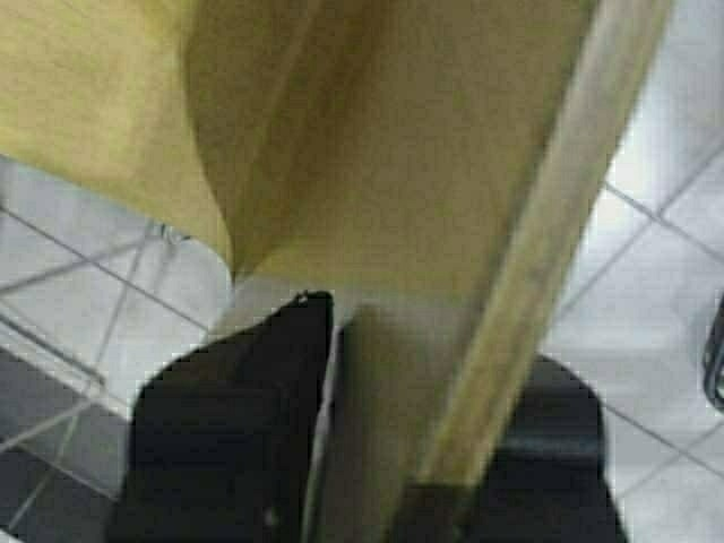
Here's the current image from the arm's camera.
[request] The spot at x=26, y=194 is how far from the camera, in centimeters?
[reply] 103.3 cm.
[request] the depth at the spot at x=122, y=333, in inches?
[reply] 45.3 in.
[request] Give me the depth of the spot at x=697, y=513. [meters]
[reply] 1.137 m.
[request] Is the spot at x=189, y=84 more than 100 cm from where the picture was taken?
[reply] No.
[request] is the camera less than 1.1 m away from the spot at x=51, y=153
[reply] Yes.
